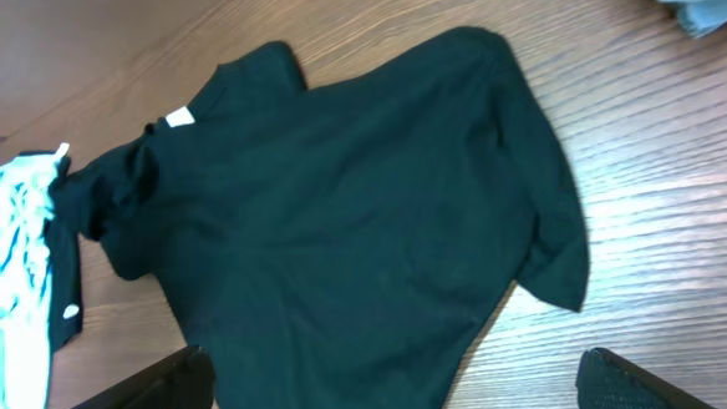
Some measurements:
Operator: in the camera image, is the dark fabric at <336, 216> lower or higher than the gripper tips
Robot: higher
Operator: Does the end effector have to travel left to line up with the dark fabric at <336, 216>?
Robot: yes
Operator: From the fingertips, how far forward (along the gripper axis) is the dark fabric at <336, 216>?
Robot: 28.9 cm
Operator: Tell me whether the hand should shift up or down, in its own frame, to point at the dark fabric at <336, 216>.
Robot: down
